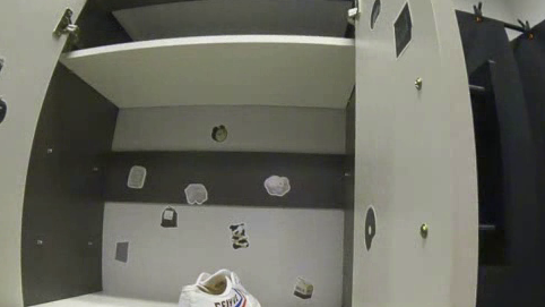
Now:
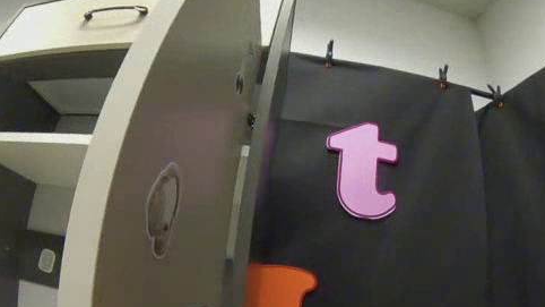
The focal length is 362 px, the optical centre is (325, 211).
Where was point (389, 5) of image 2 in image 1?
out of view
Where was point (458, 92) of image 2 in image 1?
[493, 25]
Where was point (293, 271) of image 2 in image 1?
hidden
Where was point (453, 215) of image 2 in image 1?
[502, 128]
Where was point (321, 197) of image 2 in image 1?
hidden
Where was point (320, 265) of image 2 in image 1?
hidden
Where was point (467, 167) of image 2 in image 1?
[509, 88]
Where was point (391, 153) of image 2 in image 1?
hidden
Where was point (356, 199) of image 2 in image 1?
hidden
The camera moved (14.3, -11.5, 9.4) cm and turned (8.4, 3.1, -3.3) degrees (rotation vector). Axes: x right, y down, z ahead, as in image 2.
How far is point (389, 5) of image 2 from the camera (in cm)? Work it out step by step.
Match in image 1: out of view, so can't triangulate
Depth by eye: about 186.9 cm
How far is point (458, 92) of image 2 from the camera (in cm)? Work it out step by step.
Match in image 1: (493, 25)
Lens distortion: too large to triangulate
Depth by eye: about 108.2 cm
